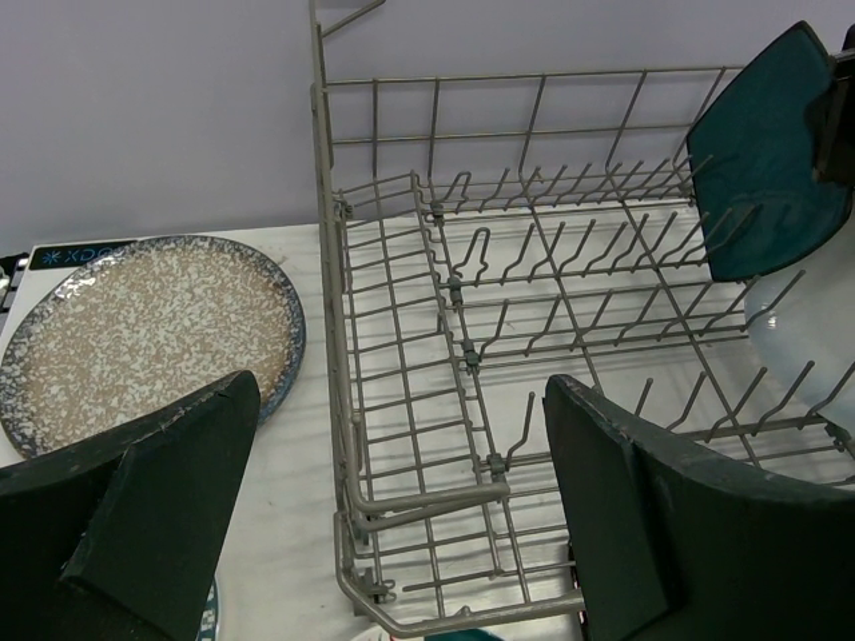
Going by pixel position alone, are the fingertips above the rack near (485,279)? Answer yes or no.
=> No.
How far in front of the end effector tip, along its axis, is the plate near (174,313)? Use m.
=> Approx. 0.257 meters.
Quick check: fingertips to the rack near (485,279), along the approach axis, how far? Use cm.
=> Approx. 30.3 centimeters.
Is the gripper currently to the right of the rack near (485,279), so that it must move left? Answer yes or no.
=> No.
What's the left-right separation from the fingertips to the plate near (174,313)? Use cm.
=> Left: 24.0 centimeters.
